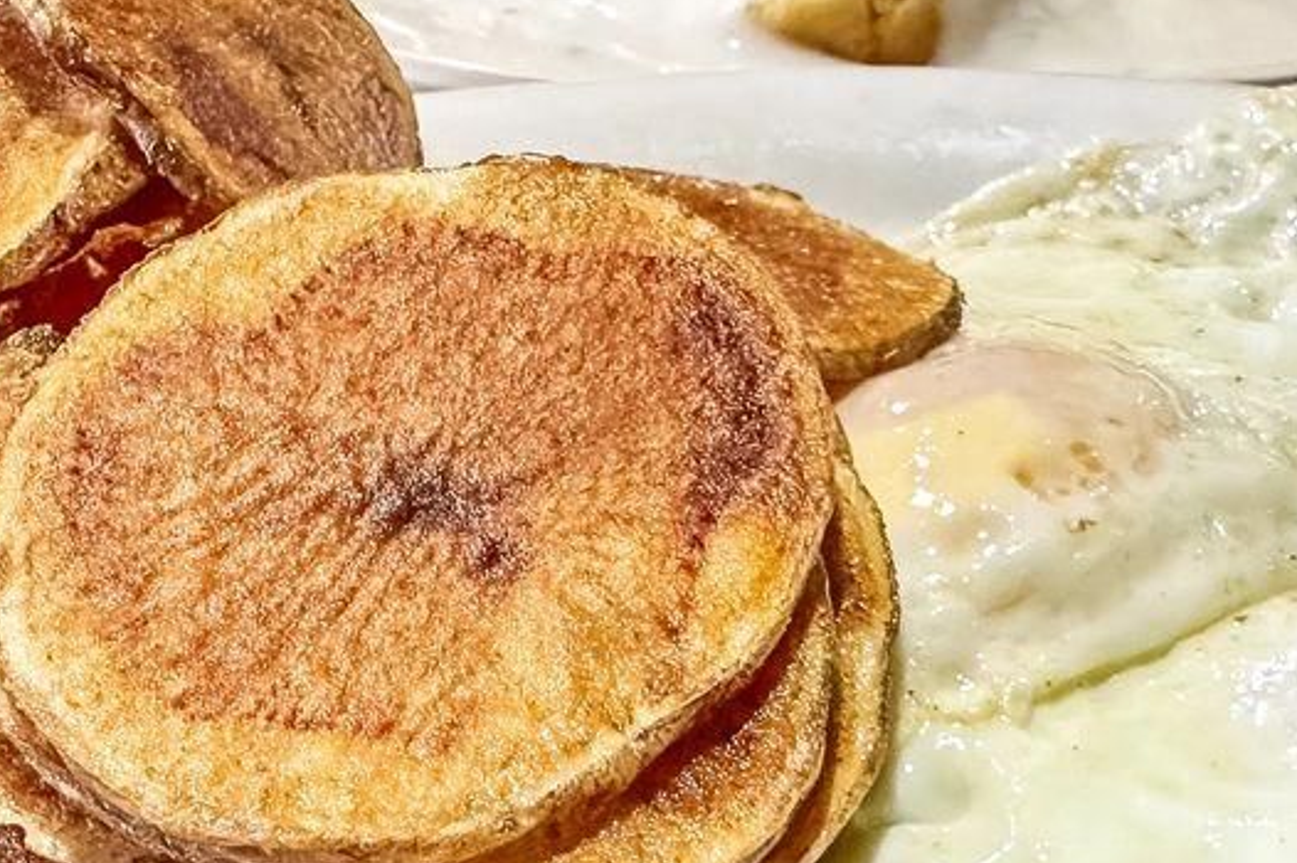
Taking depth into account, the fried potato slice @ <403, 514> and the point at <1039, 782> are 2.0 inches apart.
Along the camera's viewing axis, the fried potato slice @ <403, 514> is 8.9 inches out.
In this image, the depth of the point at <787, 802> is roughly 8.7 inches.
Weighing the point at <1039, 782> against the point at <1280, 255> for camera distance, the nearer is the point at <1039, 782>.
The z-distance from the camera to the point at <1209, 541> is 9.8 inches.
The estimated distance from the point at <787, 802> to the point at <1280, 255> is 3.7 inches.
